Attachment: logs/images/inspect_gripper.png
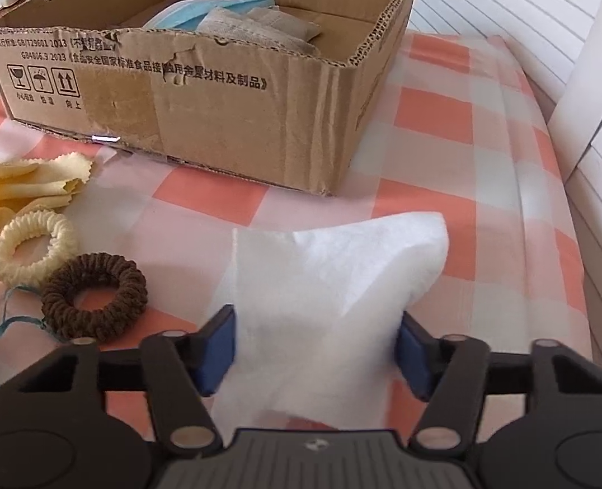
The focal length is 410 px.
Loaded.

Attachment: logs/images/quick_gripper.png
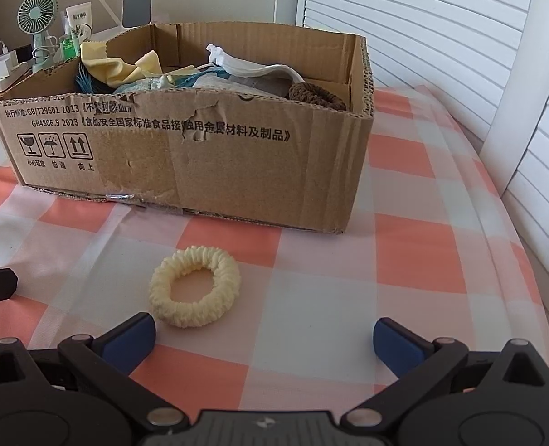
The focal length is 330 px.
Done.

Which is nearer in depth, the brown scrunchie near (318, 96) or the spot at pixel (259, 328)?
Closer: the spot at pixel (259, 328)
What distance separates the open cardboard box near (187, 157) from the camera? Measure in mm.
172 mm.
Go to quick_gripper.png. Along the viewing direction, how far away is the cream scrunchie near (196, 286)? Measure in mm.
Roughly 166 mm.
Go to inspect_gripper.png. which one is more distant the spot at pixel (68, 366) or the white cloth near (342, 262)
That's the white cloth near (342, 262).
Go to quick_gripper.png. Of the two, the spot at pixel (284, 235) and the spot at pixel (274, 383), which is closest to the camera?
The spot at pixel (274, 383), it seems.
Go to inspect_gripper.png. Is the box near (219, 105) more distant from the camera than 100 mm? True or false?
True
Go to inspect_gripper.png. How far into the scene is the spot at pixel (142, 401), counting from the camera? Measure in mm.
About 141 mm.
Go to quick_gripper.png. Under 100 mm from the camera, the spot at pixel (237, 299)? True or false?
False
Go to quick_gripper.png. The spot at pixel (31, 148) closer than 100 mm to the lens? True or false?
False
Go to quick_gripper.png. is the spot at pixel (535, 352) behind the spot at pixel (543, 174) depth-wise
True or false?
False
